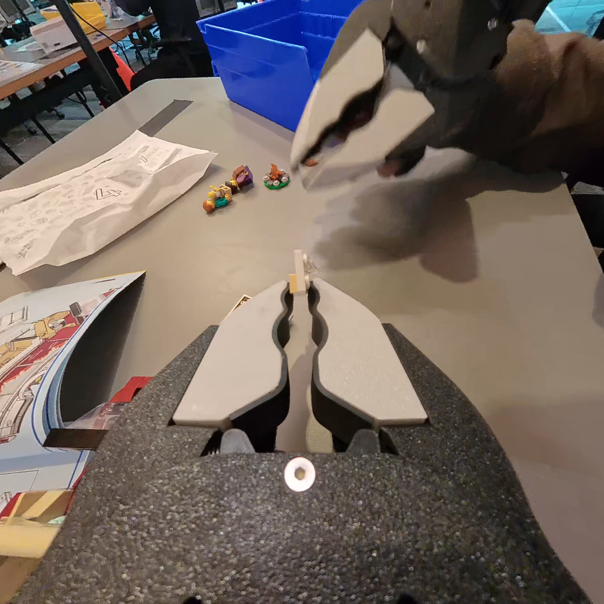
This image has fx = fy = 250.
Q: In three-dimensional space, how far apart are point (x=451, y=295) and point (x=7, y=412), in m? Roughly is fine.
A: 0.30 m
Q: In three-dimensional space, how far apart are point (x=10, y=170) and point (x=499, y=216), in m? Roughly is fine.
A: 3.67 m
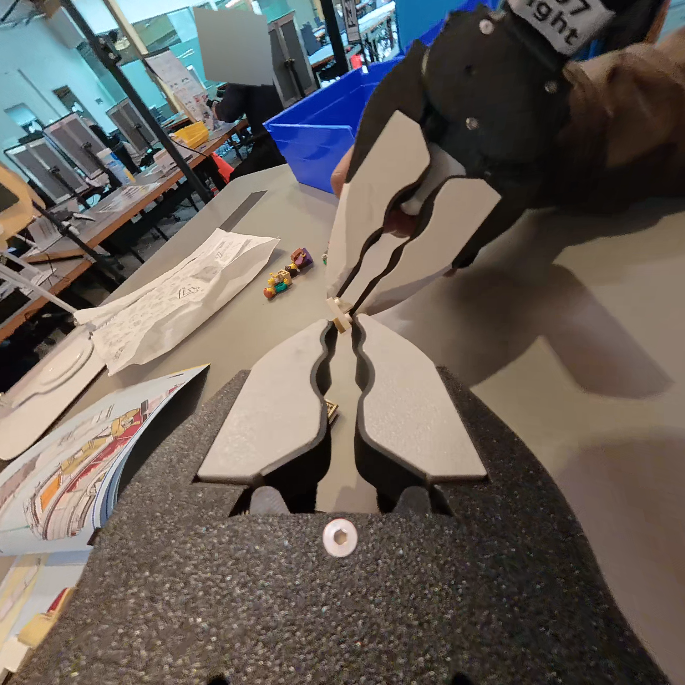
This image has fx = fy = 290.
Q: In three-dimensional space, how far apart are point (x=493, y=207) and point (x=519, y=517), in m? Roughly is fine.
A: 0.14 m
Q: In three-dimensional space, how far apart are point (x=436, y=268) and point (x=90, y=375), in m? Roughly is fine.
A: 0.43 m
